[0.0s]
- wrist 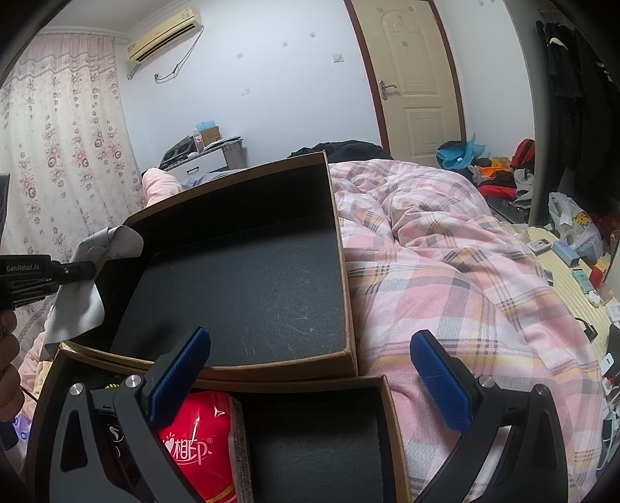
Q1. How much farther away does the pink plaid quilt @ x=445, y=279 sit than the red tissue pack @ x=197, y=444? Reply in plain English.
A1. Taking the red tissue pack @ x=197, y=444 as the reference, the pink plaid quilt @ x=445, y=279 is farther away by 73mm.

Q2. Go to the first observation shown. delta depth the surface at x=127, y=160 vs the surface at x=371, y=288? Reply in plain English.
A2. Along the optical axis, the surface at x=127, y=160 lies beyond the surface at x=371, y=288 by 1268mm.

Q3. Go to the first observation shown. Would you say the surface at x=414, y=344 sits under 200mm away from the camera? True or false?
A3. True.

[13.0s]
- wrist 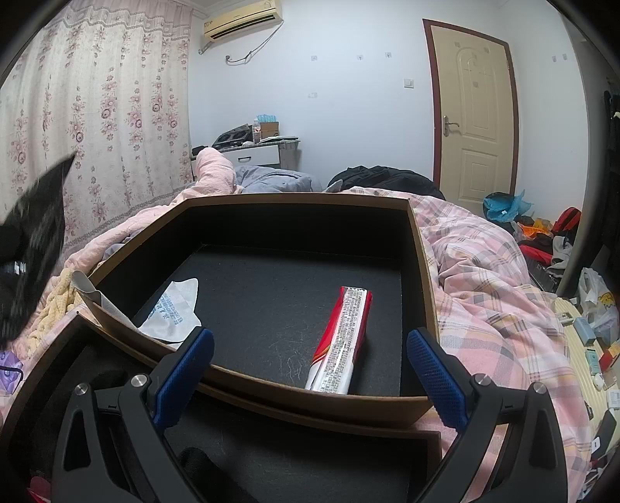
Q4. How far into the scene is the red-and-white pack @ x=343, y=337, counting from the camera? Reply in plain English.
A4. The depth of the red-and-white pack @ x=343, y=337 is 149mm.

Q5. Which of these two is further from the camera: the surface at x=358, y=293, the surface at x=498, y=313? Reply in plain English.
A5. From the camera's viewpoint, the farther of the surface at x=358, y=293 and the surface at x=498, y=313 is the surface at x=498, y=313.

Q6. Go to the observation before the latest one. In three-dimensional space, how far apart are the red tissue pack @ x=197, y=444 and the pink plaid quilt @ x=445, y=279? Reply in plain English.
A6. The distance of the red tissue pack @ x=197, y=444 from the pink plaid quilt @ x=445, y=279 is about 197mm.

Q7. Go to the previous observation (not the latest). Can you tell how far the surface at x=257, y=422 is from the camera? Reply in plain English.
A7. The surface at x=257, y=422 lies at roughly 122mm from the camera.

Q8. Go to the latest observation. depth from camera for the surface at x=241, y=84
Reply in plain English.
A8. The surface at x=241, y=84 is at a depth of 1730mm.

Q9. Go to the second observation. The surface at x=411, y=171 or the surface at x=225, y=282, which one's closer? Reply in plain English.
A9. When the surface at x=225, y=282 and the surface at x=411, y=171 are compared by distance to the camera, the closer is the surface at x=225, y=282.

